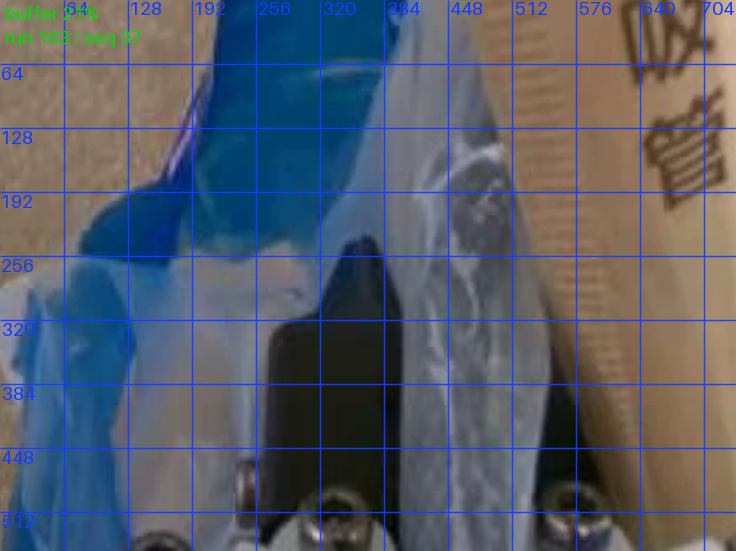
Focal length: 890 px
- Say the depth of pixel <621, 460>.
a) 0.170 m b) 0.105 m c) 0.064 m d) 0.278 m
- b)
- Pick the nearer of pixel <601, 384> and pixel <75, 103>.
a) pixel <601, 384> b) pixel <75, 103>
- a)
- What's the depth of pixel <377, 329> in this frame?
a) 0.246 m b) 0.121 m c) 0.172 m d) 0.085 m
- b)
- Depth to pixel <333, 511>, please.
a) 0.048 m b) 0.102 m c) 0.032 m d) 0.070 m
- b)
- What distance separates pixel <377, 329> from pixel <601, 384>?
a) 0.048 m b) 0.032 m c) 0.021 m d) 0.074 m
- b)
